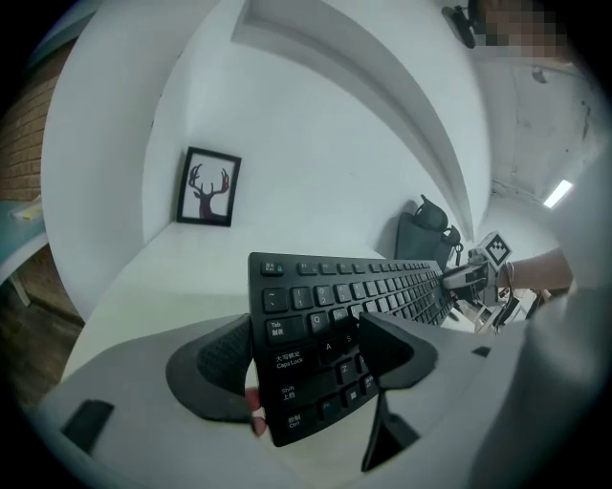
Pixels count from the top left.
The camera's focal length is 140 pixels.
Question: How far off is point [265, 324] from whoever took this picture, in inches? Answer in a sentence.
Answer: It's roughly 3.4 inches from the lens.

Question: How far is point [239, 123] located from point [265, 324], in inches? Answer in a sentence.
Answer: It comes to 18.9 inches.

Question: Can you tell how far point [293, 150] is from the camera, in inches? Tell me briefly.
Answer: About 16.1 inches.

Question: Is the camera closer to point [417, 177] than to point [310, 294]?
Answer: no

